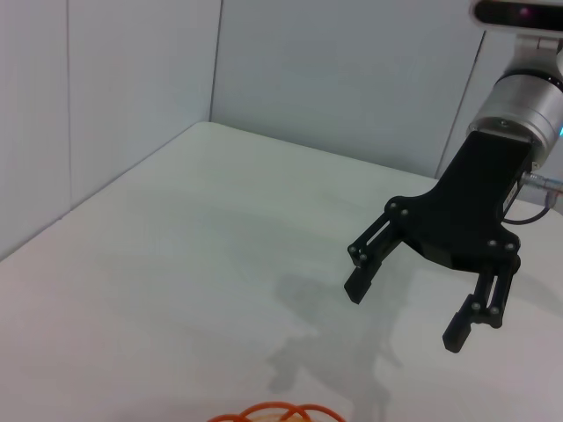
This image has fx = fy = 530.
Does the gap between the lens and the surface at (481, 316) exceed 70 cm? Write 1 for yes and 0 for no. 0
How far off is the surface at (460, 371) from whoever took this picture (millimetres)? about 471 mm
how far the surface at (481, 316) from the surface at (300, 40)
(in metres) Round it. about 0.59 m
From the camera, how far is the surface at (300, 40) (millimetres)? about 817 mm
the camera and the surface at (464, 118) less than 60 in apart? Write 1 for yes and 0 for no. 1
